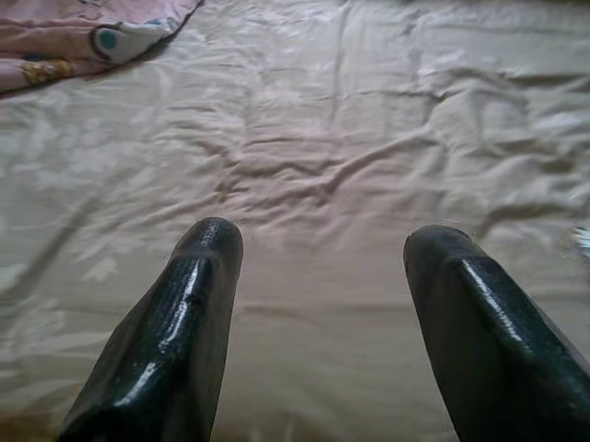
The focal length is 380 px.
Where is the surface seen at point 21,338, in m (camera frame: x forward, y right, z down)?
(0.328, -0.242, 0.104)

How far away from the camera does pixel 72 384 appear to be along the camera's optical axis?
30.3cm

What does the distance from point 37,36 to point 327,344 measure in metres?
0.694

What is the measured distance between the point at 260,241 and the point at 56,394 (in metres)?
0.218

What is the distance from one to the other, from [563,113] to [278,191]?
0.444 metres

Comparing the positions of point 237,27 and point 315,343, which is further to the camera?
point 237,27

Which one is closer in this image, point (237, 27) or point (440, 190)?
point (440, 190)

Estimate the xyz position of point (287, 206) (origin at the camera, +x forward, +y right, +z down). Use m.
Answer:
(0.429, -0.010, -0.016)

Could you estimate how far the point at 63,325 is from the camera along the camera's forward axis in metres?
0.335

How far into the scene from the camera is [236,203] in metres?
0.434

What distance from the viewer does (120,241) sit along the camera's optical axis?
1.307 feet

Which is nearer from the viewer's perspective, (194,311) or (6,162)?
(194,311)

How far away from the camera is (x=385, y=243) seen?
388mm

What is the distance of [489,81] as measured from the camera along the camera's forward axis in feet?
1.985

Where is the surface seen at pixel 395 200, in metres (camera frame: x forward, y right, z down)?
(0.429, 0.116, -0.024)

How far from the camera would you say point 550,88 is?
58.8 centimetres

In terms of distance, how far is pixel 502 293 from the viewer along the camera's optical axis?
0.065 m

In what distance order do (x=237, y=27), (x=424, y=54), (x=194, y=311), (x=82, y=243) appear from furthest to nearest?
(x=237, y=27)
(x=424, y=54)
(x=82, y=243)
(x=194, y=311)

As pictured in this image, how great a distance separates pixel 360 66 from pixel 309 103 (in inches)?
5.88

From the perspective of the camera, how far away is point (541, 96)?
576mm

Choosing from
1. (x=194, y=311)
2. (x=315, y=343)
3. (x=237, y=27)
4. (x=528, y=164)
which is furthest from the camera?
(x=237, y=27)

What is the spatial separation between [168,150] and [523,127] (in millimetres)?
496

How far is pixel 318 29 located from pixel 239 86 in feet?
0.879
